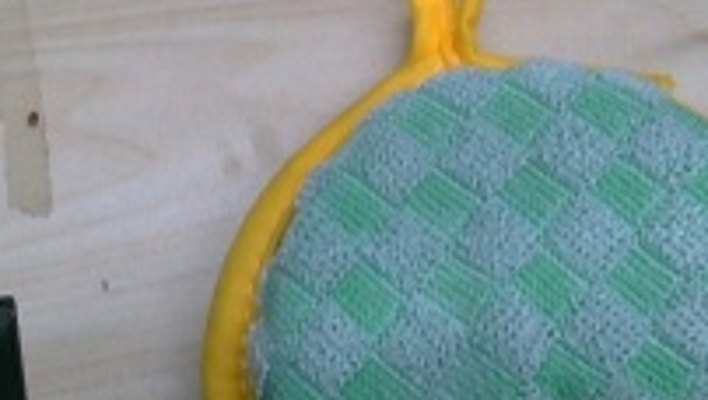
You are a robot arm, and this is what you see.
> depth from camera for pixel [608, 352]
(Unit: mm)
Roughly 123 millimetres from the viewpoint.
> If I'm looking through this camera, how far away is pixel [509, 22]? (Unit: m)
0.182 metres from the camera.
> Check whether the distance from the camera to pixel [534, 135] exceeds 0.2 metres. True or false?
false
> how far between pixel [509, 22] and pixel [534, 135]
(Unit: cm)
About 5.2 centimetres, straight-line.
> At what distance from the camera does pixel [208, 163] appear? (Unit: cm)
Somewhere near 16.7 centimetres.
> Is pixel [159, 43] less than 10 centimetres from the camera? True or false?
false
